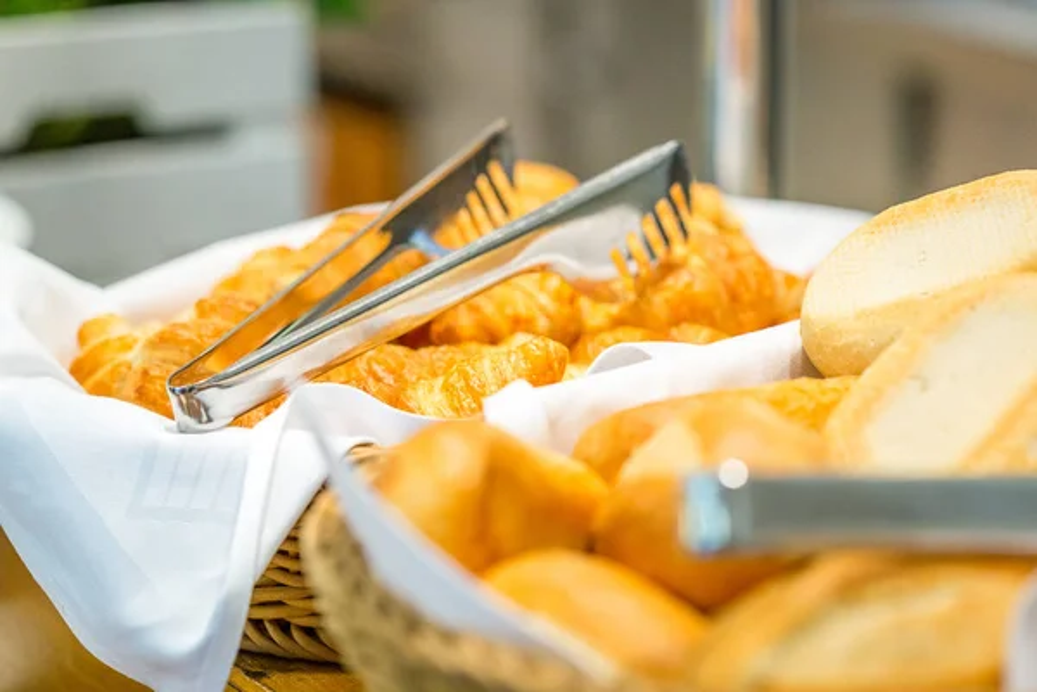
Input: Depth estimate for the wicker basket at column 286, row 609, please. Round it.
Output: About 79cm
Input: What is the distance between the camera and the bread roll at column 655, row 416? Round it.
Output: About 71cm
Input: I need to know if the croissant at column 151, row 350 is closer than 110cm to the camera. Write 1 for yes and 0 for no.
Output: 1
